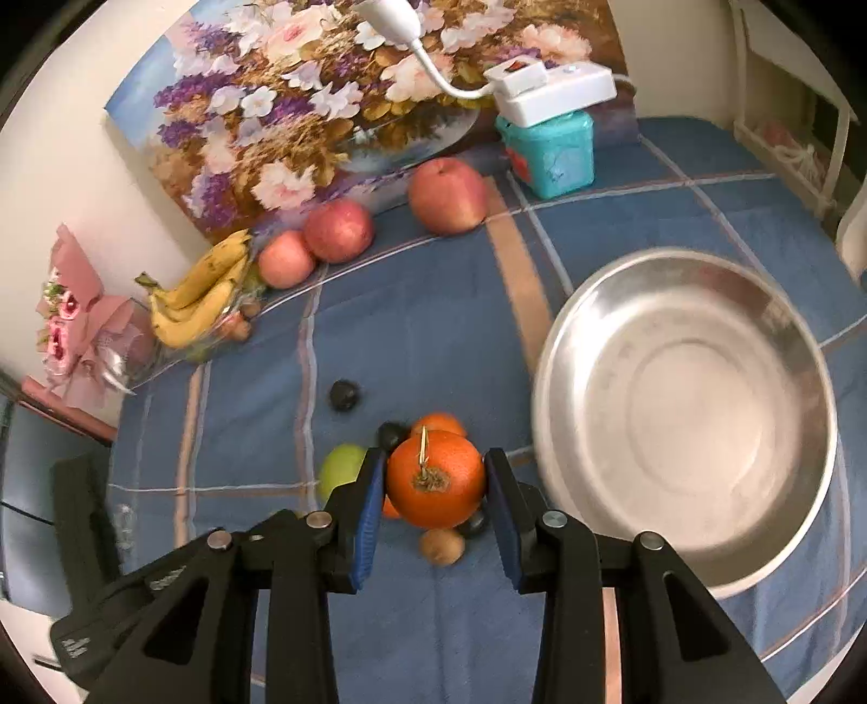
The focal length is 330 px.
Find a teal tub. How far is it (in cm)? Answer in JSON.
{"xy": [550, 149], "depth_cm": 22.9}
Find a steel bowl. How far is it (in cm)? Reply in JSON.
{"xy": [564, 347], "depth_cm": 19.0}
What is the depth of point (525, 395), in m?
0.212
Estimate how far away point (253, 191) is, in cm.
31.7
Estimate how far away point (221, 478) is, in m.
0.283
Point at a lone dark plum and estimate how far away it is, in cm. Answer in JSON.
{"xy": [344, 394], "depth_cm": 25.0}
